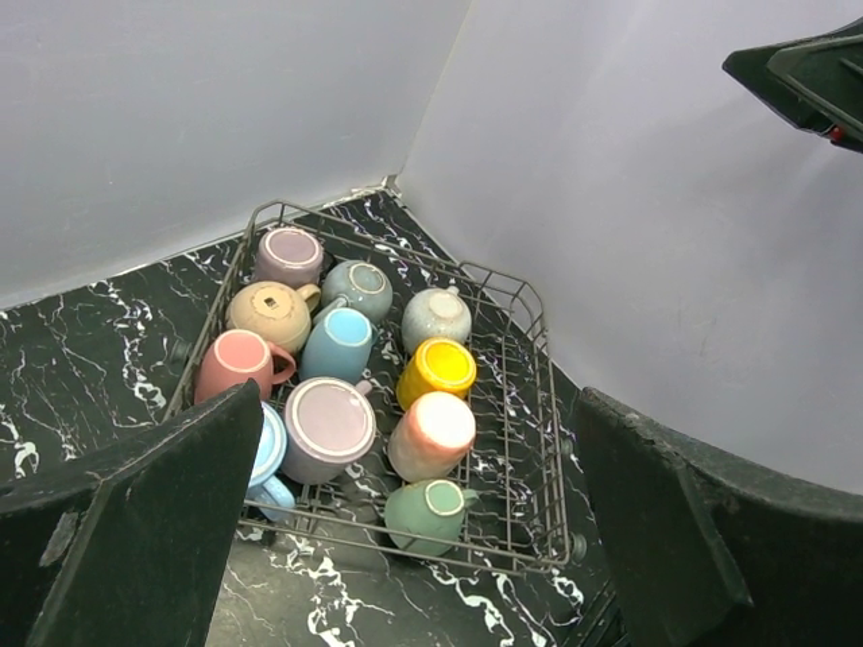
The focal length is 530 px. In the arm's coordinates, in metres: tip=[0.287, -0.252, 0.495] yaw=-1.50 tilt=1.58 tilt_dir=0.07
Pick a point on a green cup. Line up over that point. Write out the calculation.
Green cup: pixel (429, 508)
Where the gripper would land: below the picture
Offset right in the picture ≈ 0.162 m
Offset up in the picture ≈ 0.134 m
Picture right, in the arm's axes = (cos(yaw), sin(yaw)) = (cos(-1.50), sin(-1.50)) = (0.071, -0.997)
Picture up, in the arm's axes = (-sin(yaw), cos(yaw)) = (0.997, 0.071)
Move = offset right × picture right + offset up × picture up = 0.162 × (0.071, -0.997) + 0.134 × (0.997, 0.071) = (0.145, -0.152) m
Goal = tip + move = (0.287, -0.252) + (0.145, -0.152) = (0.432, -0.404) m
Length of the move = √(0.145² + (-0.152)²) = 0.210 m
Lined up before the move (within 0.02 m)? 0.210 ≥ 0.02, so no
